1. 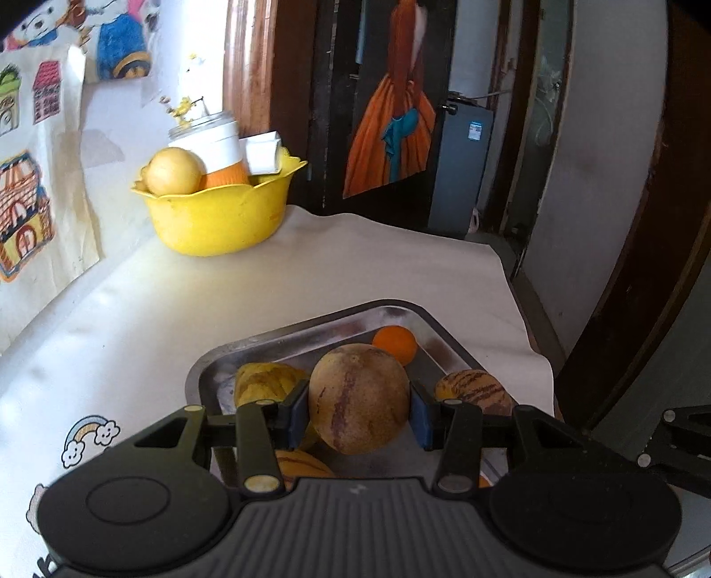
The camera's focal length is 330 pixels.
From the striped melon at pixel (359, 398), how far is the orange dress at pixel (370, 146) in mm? 821 millimeters
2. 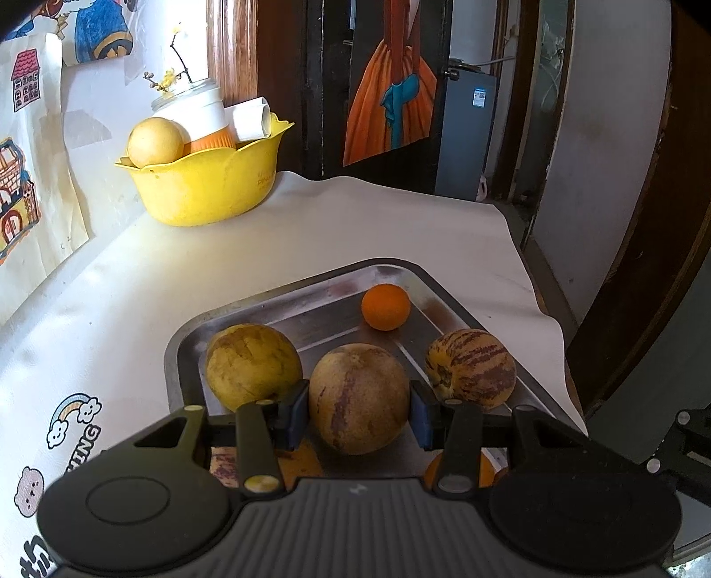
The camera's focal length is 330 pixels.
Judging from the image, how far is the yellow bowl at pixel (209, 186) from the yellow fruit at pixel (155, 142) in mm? 75 millimeters
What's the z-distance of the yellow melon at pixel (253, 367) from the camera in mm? 146 millimeters
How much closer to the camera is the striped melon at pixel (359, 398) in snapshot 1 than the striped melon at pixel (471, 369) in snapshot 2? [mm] 29 millimeters
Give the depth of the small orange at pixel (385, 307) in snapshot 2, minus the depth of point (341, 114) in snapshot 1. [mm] -425 millimeters
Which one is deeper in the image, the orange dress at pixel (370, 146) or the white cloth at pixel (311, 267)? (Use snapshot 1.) the orange dress
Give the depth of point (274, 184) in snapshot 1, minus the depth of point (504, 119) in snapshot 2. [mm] -1481 millimeters
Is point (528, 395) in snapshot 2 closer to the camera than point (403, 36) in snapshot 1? yes
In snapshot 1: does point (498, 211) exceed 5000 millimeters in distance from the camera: no
